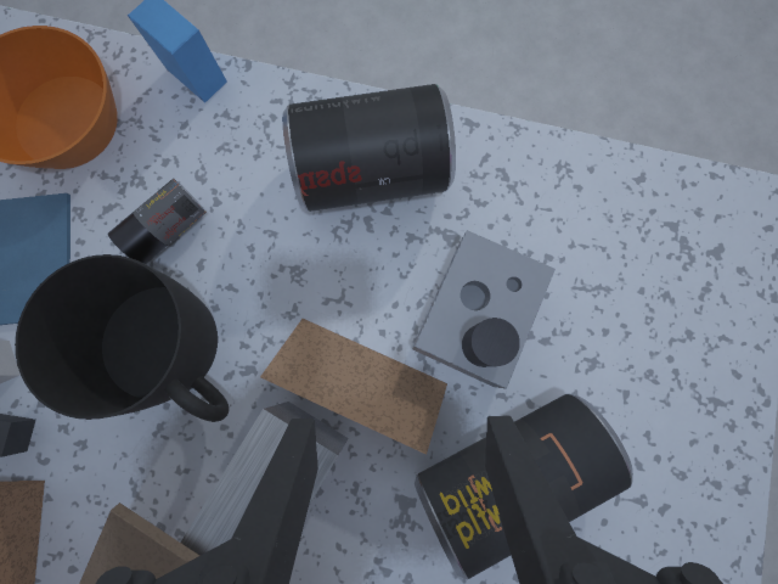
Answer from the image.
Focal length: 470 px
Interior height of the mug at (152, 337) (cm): 7.2cm
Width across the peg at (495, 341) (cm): 2.8cm
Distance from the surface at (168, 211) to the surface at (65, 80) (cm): 16.5cm
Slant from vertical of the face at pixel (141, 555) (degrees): 66 deg
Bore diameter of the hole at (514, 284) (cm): 1.1cm
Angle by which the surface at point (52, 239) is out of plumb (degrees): 90 deg
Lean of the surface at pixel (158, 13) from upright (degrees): 90 deg
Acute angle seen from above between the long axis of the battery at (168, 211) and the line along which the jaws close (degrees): 43 deg
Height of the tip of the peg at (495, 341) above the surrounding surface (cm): 3.6cm
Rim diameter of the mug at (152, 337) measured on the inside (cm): 9.3cm
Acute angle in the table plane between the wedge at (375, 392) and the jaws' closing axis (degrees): 25 deg
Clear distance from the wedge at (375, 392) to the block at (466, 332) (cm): 1.2cm
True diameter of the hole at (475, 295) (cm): 2.1cm
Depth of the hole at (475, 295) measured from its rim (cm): 1.6cm
